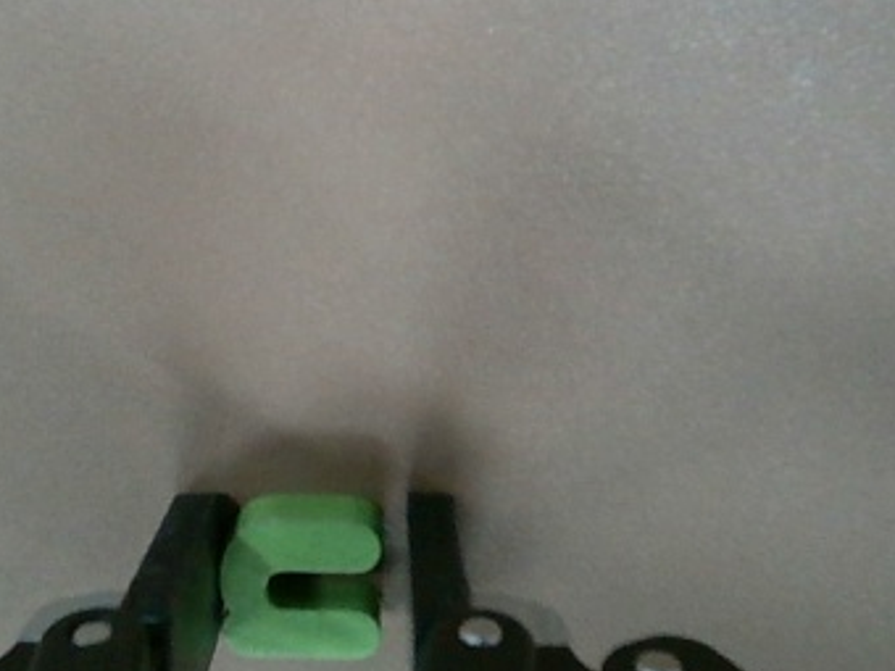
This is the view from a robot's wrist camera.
**Give the depth of the small green letter relative to the camera.**
Roughly 15.1 centimetres

**open gripper how much for the small green letter?**
Roughly 2.2 centimetres

